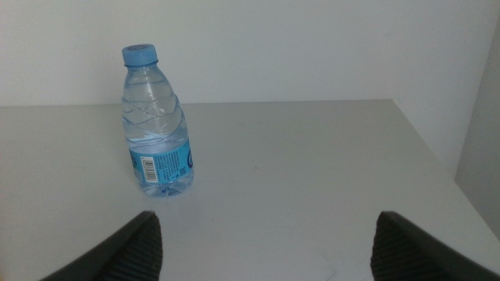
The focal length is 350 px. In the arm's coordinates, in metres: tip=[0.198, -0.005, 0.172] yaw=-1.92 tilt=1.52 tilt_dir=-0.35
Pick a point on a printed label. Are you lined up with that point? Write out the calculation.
Printed label: at (162, 168)
Spot straight below the gripper: below the image
Error right in the image ≈ -0.107 m
Error up in the image ≈ 0.245 m
Image right, in the arm's axes = (cos(yaw), sin(yaw)) = (cos(-1.92), sin(-1.92)) = (-0.342, -0.940)
Image up, in the arm's axes = (-sin(yaw), cos(yaw)) = (0.940, -0.342)
Move = error right * image right + error up * image up = -0.107 * (-0.342, -0.940) + 0.245 * (0.940, -0.342) = (0.267, 0.017) m
New position = tip + move = (0.198, -0.005) + (0.267, 0.017) = (0.465, 0.012) m
Distance to move = sqrt(0.267^2 + 0.017^2) = 0.268 m
Lined up (within 0.02 m)? 0.268 >= 0.02, so no
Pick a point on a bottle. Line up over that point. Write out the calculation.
Bottle: at (153, 119)
Spot straight below the gripper: below the image
Error right in the image ≈ -0.107 m
Error up in the image ≈ 0.243 m
Image right, in the arm's axes = (cos(yaw), sin(yaw)) = (cos(-1.92), sin(-1.92)) = (-0.342, -0.940)
Image up, in the arm's axes = (-sin(yaw), cos(yaw)) = (0.940, -0.342)
Move = error right * image right + error up * image up = -0.107 * (-0.342, -0.940) + 0.243 * (0.940, -0.342) = (0.265, 0.017) m
New position = tip + move = (0.198, -0.005) + (0.265, 0.017) = (0.463, 0.012) m
Distance to move = sqrt(0.265^2 + 0.017^2) = 0.266 m
Already lined up (within 0.02 m)? 0.266 >= 0.02, so no
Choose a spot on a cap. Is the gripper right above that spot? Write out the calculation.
Cap: at (139, 54)
Spot straight below the gripper: below the image
Error right in the image ≈ -0.108 m
Error up in the image ≈ 0.242 m
Image right, in the arm's axes = (cos(yaw), sin(yaw)) = (cos(-1.92), sin(-1.92)) = (-0.342, -0.940)
Image up, in the arm's axes = (-sin(yaw), cos(yaw)) = (0.940, -0.342)
Move = error right * image right + error up * image up = -0.108 * (-0.342, -0.940) + 0.242 * (0.940, -0.342) = (0.264, 0.019) m
New position = tip + move = (0.198, -0.005) + (0.264, 0.019) = (0.462, 0.014) m
Distance to move = sqrt(0.264^2 + 0.019^2) = 0.265 m
Lined up (within 0.02 m)? 0.265 >= 0.02, so no
